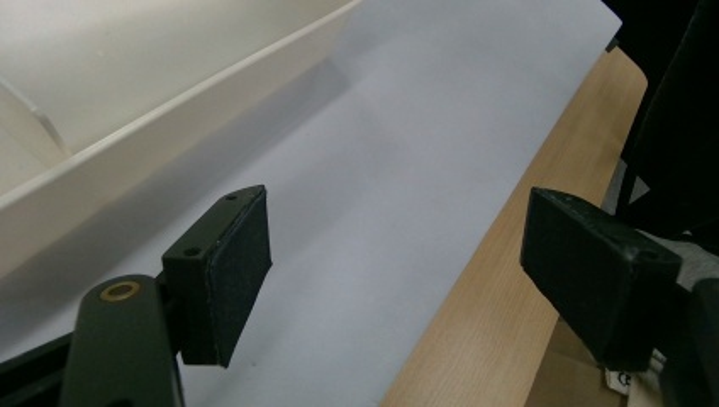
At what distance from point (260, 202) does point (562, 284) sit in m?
0.08

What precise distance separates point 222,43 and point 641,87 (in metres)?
0.43

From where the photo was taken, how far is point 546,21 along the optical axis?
36.6 centimetres

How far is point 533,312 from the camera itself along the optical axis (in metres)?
0.22

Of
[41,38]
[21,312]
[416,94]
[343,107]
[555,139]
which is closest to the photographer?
[21,312]

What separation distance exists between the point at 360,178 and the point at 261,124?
0.195 feet

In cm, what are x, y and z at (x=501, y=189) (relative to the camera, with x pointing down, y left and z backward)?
(-1.0, -9.3, -24.3)

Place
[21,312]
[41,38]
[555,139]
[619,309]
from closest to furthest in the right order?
[619,309], [21,312], [41,38], [555,139]

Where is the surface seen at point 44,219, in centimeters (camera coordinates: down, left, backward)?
(0.5, 9.9, -11.5)

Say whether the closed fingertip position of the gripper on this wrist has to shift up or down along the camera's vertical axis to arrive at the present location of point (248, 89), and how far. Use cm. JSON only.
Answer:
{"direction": "up", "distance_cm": 5.3}

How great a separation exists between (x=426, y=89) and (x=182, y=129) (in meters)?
0.17

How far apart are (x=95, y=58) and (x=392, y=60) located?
17.0cm

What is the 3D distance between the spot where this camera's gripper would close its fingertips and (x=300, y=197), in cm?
8.2

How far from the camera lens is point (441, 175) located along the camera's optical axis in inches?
8.95

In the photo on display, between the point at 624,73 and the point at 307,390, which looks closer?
the point at 307,390

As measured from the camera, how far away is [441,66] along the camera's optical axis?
271mm

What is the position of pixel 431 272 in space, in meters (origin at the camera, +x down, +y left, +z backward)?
(0.036, -0.038, -0.196)

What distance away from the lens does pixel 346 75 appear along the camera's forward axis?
9.06 inches

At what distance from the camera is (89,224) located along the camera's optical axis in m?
0.14

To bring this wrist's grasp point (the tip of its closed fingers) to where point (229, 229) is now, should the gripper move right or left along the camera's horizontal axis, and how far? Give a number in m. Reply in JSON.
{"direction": "left", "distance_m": 0.038}

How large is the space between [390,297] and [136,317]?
0.441ft

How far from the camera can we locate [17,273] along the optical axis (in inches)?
5.03

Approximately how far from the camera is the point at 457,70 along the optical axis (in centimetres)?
27.7

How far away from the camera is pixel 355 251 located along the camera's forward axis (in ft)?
0.60

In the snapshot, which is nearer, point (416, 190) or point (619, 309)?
point (619, 309)

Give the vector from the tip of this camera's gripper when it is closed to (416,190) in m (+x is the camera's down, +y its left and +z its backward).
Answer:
(-0.010, -0.023, -0.103)

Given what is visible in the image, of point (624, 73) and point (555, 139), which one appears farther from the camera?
point (624, 73)
